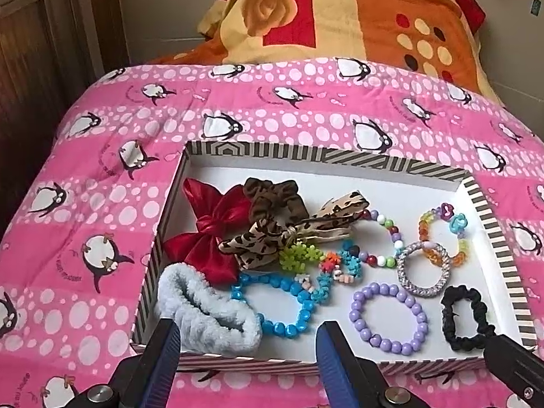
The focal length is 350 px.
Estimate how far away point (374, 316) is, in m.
0.266
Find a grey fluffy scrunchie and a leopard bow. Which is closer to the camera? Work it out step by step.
Grey fluffy scrunchie: pixel (215, 322), depth ≈ 21.3 cm
Leopard bow: pixel (258, 246), depth ≈ 25.9 cm
Depths: 21.3 < 25.9
Closer to the camera: grey fluffy scrunchie
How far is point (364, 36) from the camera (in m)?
0.476
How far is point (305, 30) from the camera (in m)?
0.474
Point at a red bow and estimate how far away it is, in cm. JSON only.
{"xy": [217, 213], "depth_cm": 30.3}
